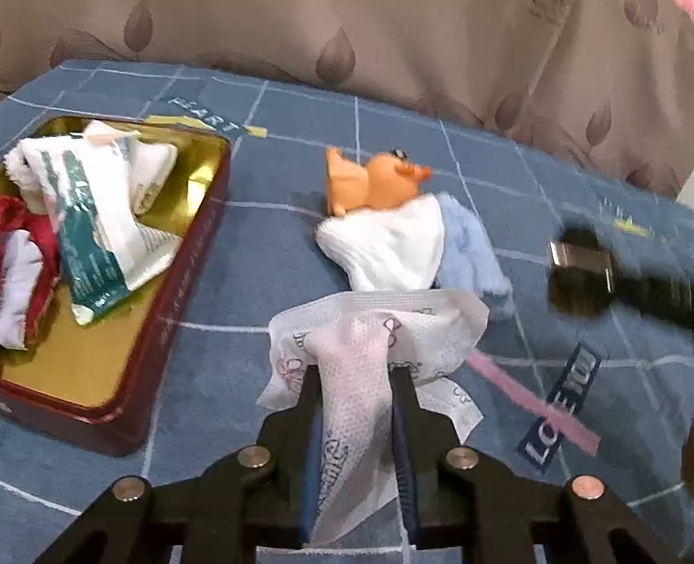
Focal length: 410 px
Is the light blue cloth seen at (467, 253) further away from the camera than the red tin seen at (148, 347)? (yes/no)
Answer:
yes
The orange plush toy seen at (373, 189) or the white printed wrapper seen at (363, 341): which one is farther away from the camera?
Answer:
When the orange plush toy seen at (373, 189) and the white printed wrapper seen at (363, 341) are compared by camera distance, the farther is the orange plush toy.
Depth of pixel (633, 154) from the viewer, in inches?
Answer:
The range from the camera to pixel (633, 154) is 23.5 in.
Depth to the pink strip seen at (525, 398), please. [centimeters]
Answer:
The distance between the lens and the pink strip seen at (525, 398) is 25.3 cm.
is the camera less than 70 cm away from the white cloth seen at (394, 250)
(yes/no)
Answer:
yes
